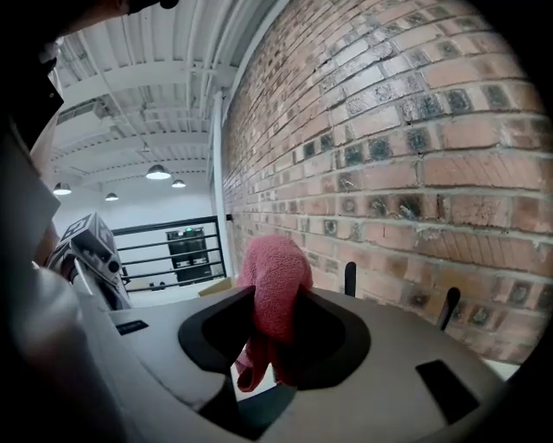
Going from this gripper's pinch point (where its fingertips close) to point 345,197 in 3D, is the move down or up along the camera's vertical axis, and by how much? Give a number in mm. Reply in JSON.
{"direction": "up", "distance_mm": 114}

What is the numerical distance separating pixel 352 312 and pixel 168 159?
210.35 inches

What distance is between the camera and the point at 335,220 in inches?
13.43

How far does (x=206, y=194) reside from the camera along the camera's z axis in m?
4.14

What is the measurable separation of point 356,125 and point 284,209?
1.288ft

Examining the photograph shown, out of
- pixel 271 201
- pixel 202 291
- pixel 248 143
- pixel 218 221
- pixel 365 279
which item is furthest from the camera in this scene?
pixel 218 221

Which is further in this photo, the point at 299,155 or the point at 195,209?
the point at 195,209

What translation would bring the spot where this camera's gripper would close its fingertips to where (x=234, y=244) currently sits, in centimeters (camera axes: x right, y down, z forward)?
(-54.8, 25.1, 157.1)

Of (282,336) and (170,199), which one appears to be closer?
(282,336)

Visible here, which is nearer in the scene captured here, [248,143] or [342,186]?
[342,186]

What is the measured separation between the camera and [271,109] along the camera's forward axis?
537mm

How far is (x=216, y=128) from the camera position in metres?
1.24

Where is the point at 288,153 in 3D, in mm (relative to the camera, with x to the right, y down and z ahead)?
(47, -270, 483)

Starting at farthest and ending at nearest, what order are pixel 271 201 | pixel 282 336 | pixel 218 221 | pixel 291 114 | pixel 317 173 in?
1. pixel 218 221
2. pixel 271 201
3. pixel 291 114
4. pixel 317 173
5. pixel 282 336

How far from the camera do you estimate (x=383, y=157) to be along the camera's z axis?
20.9cm

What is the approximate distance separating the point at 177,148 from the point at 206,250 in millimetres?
3367

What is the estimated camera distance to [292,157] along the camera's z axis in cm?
46.4

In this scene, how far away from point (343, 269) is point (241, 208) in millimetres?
1012

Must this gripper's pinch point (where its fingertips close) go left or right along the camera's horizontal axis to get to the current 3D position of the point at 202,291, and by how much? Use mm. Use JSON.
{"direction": "left", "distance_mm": 726}

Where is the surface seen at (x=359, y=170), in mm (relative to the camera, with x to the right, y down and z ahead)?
(193, -118, 263)

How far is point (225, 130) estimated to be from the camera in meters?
1.63

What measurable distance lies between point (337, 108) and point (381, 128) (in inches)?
5.63

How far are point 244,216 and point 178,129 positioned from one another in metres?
2.99

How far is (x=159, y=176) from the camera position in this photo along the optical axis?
2.10 meters

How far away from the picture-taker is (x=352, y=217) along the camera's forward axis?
0.30 metres

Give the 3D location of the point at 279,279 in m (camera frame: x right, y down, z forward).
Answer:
(0.002, 0.040, 0.086)

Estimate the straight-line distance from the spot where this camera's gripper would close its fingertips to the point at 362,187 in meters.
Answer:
0.29
